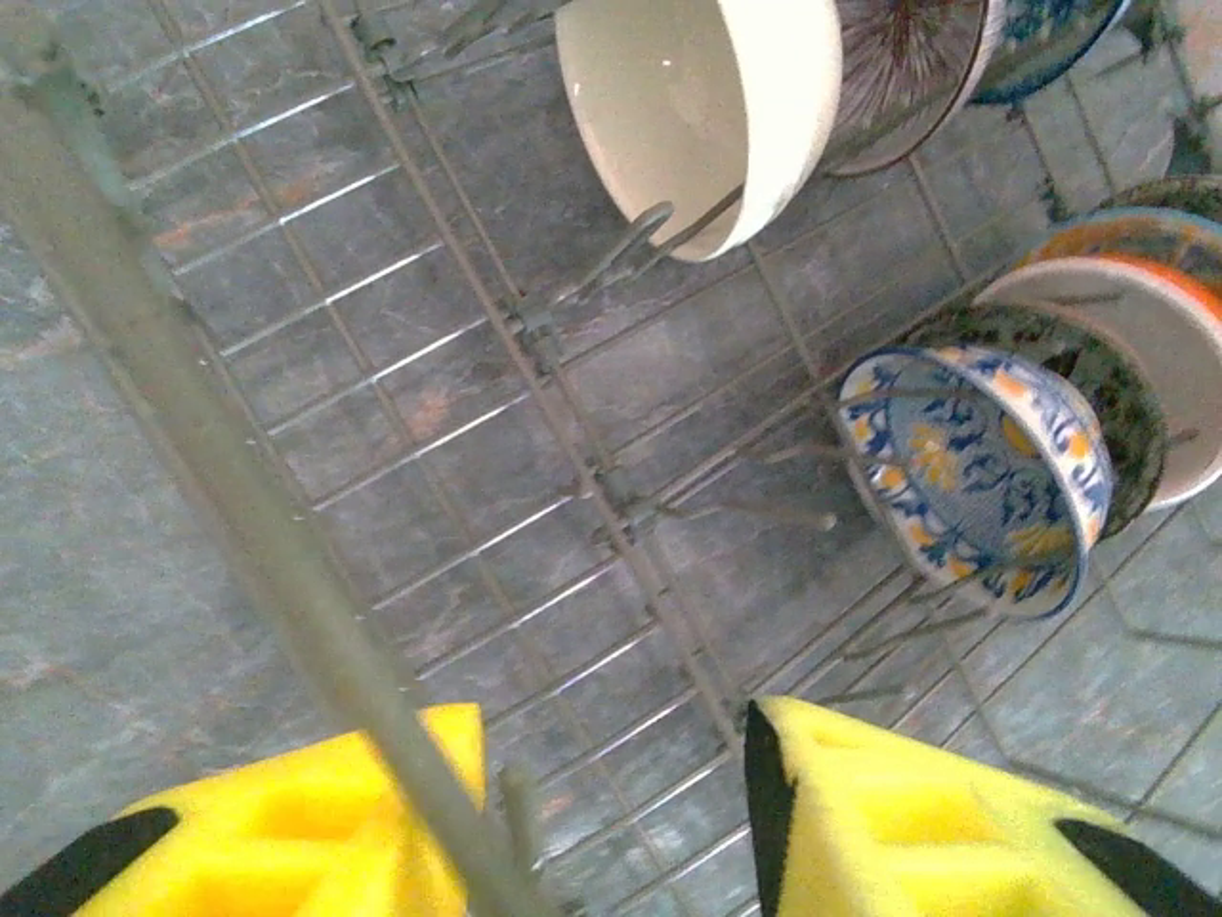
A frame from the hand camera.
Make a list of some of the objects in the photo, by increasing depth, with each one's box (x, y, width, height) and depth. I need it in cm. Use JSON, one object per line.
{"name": "white bowl", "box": [976, 258, 246, 252], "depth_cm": 27.7}
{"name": "dark green bowl", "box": [905, 304, 264, 235], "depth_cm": 27.9}
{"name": "metal dish rack", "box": [4, 0, 1157, 917], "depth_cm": 31.7}
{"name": "blue patterned bowl", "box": [840, 346, 273, 271], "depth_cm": 31.7}

